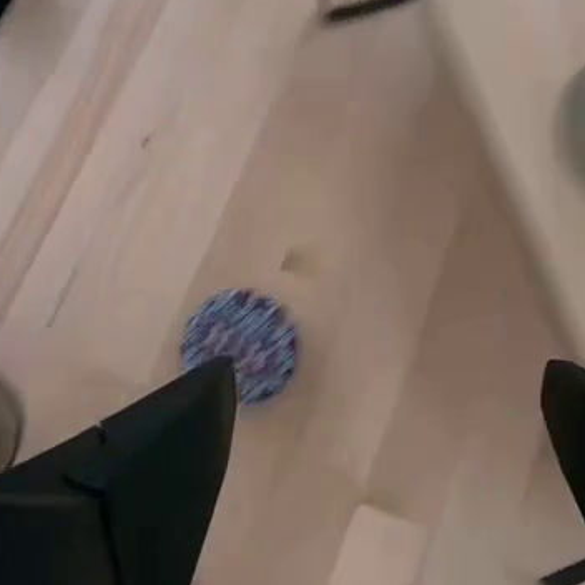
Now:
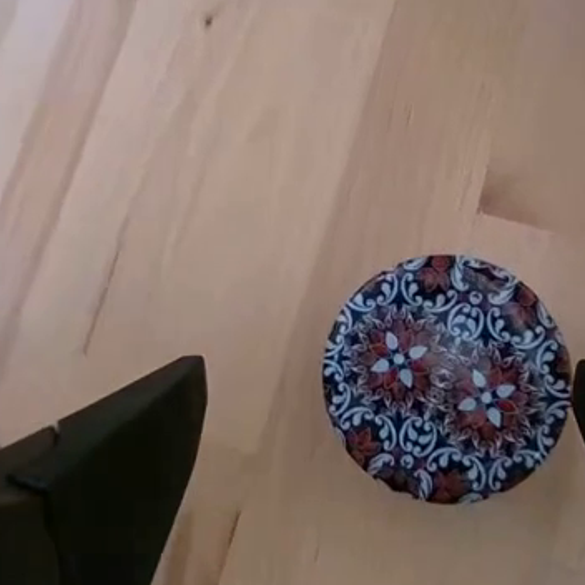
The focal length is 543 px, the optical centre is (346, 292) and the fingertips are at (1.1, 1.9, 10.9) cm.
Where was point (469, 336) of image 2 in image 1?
[253, 328]
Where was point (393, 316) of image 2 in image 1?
[218, 316]
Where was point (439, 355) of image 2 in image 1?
[237, 336]
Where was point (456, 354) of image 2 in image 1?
[245, 336]
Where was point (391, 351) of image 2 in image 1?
[215, 332]
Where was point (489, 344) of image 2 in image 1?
[261, 333]
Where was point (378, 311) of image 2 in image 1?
[211, 313]
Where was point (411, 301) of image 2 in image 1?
[227, 310]
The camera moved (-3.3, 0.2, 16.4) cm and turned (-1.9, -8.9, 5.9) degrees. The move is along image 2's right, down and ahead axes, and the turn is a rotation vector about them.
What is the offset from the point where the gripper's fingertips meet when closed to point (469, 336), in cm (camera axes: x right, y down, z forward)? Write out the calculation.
Match in image 1: (253, 328)
Lens distortion: small
With the camera's turn undone = (253, 328) rotated by (1.9, 8.9, -5.9) degrees = (341, 314)
Disparity in x = 341 - 469 = -128 px
Pixels from centre = 341 - 346 = -5 px
Depth = (focal length * move right - pixels from centre * move ahead) / disparity = (543 * (-3.3) - (-5) * 16.4) / (-128) = (-1791.9 - (-82)) / (-128) = -1709.9 / (-128) = 13.4 cm
Right of the camera = (x - centre x) * depth / focal length = (469 - 346) * 13.4 / 543 = 3.0 cm
Down from the camera = (y - centre y) * depth / focal length = (336 - 292) * 13.4 / 543 = 1.1 cm
From the fingertips = (right, down, depth) - fingertips = (3.0, 1.1, 13.4) - (1.1, 1.9, 10.9) = (1.9, -0.8, 2.5) cm
Would the fingertips close on that exact spot? no
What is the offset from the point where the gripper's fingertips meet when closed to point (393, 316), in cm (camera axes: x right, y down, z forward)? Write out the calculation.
Match in image 1: (218, 316)
Lens distortion: small
With the camera's turn undone = (218, 316) rotated by (1.9, 8.9, -5.9) degrees = (307, 306)
Disparity in x = 307 - 393 = -86 px
Pixels from centre = 307 - 346 = -39 px
Depth = (focal length * move right - pixels from centre * move ahead) / disparity = (543 * (-3.3) - (-39) * 16.4) / (-86) = (-1791.9 - (-639.6)) / (-86) = -1152.3 / (-86) = 13.4 cm
Right of the camera = (x - centre x) * depth / focal length = (393 - 346) * 13.4 / 543 = 1.2 cm
Down from the camera = (y - centre y) * depth / focal length = (316 - 292) * 13.4 / 543 = 0.6 cm
From the fingertips = (right, down, depth) - fingertips = (1.2, 0.6, 13.4) - (1.1, 1.9, 10.9) = (0.1, -1.3, 2.5) cm
Would the fingertips close on that exact spot? no
